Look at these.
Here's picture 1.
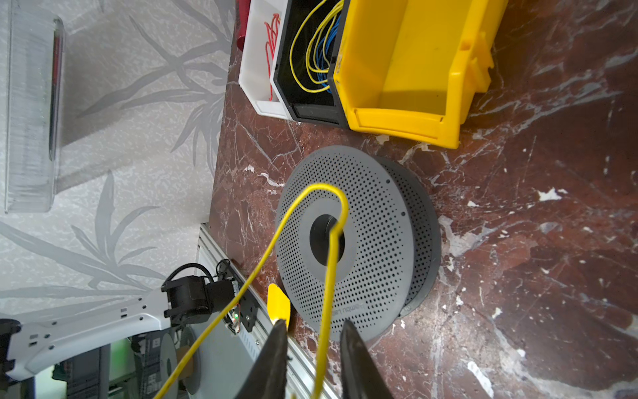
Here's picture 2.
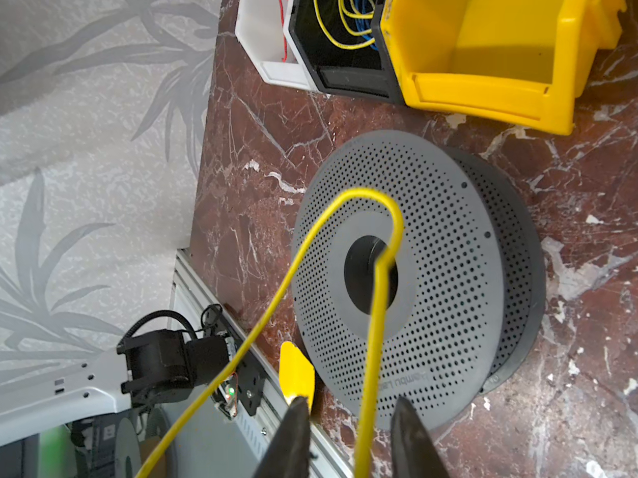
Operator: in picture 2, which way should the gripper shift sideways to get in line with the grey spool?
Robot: Right
